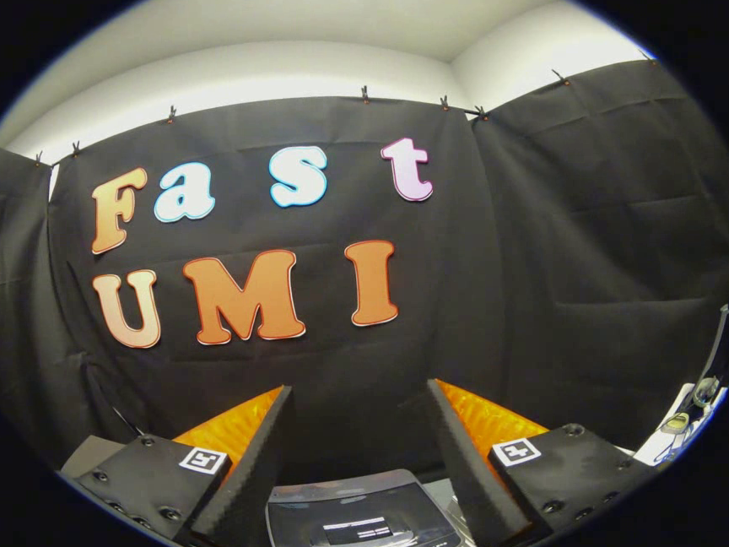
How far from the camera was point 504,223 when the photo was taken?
103.9 centimetres

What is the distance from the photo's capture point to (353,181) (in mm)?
914

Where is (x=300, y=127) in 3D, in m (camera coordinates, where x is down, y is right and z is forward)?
(-0.622, -0.230, 0.868)

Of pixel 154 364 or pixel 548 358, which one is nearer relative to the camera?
pixel 154 364

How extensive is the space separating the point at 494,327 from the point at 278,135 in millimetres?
1208

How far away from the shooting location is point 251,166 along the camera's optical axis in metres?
0.830

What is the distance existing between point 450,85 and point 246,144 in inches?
44.29

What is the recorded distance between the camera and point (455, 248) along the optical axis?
3.301ft

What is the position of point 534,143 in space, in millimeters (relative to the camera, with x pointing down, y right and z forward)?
(-605, 692, 844)

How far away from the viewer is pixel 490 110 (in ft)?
3.297

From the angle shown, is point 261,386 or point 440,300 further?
point 440,300

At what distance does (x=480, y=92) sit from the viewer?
3.707 feet

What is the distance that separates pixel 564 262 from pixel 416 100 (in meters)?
1.019

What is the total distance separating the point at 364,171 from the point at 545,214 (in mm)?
711

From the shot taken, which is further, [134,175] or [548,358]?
[548,358]

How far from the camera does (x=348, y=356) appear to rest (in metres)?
0.914

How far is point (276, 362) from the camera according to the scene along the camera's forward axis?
2.813ft
